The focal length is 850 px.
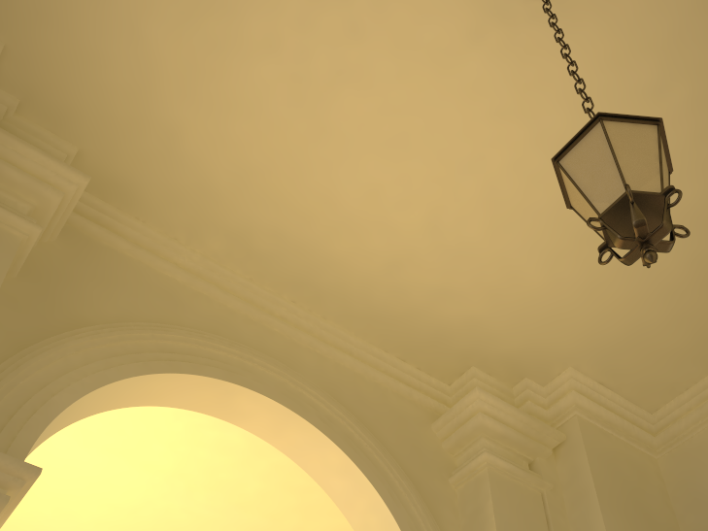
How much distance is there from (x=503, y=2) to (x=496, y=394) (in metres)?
3.16

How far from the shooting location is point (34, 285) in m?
5.19

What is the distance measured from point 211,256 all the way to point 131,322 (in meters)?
0.99

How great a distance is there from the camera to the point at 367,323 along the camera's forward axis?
6612mm

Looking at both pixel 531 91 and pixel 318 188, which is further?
pixel 318 188

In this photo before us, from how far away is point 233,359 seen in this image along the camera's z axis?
5758 mm

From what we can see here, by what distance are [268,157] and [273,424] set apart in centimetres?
180

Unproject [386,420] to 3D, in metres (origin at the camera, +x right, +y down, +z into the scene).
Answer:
(0.25, 1.19, 6.42)

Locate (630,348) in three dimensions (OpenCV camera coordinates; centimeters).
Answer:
(221, 66, 679)

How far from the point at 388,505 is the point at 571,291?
2138mm

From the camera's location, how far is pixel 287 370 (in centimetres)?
601

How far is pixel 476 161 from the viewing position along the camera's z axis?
5.75m

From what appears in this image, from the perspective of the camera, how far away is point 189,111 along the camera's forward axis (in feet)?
18.1

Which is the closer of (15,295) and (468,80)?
(15,295)

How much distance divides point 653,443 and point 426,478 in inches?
87.0

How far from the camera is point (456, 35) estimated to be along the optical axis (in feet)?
17.2

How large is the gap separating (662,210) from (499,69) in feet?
7.79

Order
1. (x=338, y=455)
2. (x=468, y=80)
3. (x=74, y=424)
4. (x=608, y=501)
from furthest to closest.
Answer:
1. (x=74, y=424)
2. (x=608, y=501)
3. (x=338, y=455)
4. (x=468, y=80)

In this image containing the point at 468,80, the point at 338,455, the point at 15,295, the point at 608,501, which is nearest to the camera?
the point at 15,295

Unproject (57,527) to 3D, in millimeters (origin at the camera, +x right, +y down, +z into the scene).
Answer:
(-3044, 2680, 8435)

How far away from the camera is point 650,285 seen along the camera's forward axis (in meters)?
6.40

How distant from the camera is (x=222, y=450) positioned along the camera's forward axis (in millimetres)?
7700
